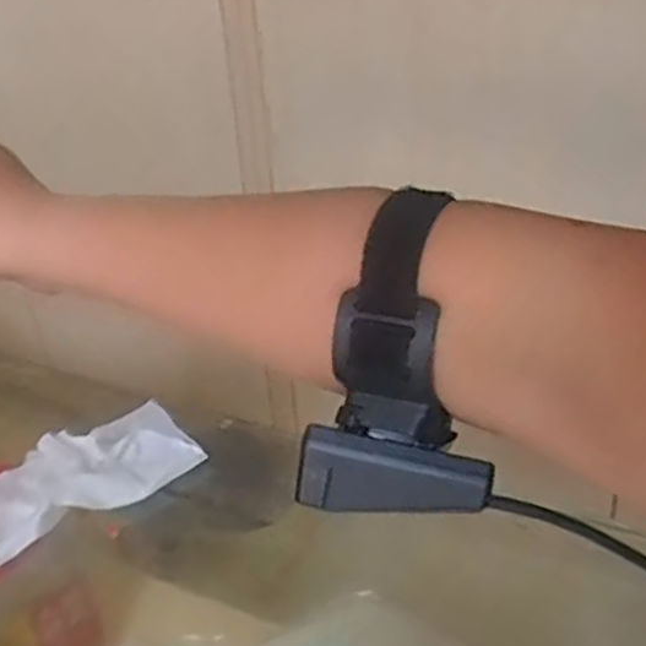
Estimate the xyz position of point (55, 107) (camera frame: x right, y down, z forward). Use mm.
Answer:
(-346, -279, 1050)

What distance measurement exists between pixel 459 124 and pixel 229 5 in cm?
26.8

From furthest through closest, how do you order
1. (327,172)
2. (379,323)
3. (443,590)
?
(327,172) → (443,590) → (379,323)

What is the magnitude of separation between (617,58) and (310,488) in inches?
23.43

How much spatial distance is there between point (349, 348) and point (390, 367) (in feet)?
0.050

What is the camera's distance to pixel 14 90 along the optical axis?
1.060m

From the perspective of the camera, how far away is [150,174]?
1.054 m

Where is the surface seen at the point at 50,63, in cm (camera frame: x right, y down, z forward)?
(-33.9, -32.3, 101.2)

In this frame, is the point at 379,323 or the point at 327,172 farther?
the point at 327,172

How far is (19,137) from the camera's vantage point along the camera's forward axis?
110.4 centimetres

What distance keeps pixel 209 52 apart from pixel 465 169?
308 mm

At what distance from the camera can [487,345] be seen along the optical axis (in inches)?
10.49

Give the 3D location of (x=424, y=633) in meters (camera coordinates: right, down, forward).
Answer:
(0.064, 0.195, 0.515)

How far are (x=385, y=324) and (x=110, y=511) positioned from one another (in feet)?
0.710

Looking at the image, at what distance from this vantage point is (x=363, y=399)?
300 millimetres

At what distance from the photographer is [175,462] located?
44.2 centimetres

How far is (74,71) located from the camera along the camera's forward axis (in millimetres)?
1003

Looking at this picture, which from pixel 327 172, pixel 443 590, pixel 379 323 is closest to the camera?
pixel 379 323

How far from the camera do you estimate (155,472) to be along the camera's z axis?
435 millimetres

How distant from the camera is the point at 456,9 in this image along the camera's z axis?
0.744m

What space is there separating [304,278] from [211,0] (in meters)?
0.643

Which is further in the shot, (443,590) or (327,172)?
(327,172)
